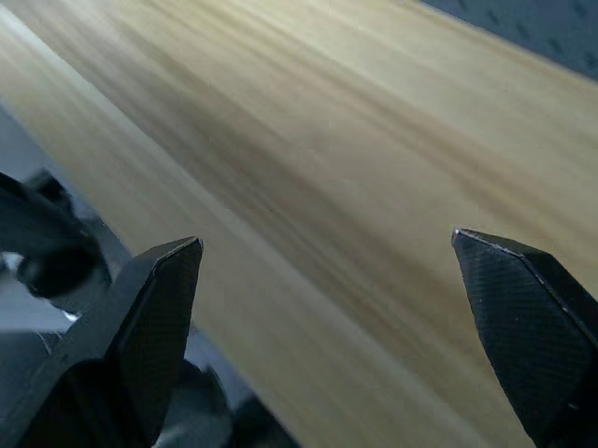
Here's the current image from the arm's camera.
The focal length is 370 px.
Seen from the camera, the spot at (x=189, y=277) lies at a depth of 9.2 centimeters.
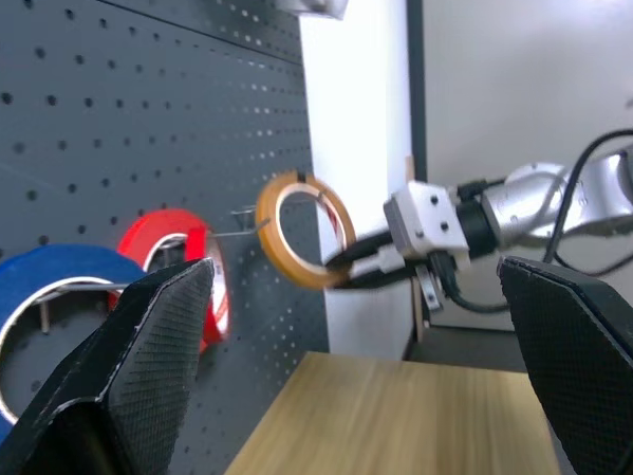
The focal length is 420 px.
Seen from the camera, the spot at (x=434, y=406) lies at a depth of 44.9 centimeters.
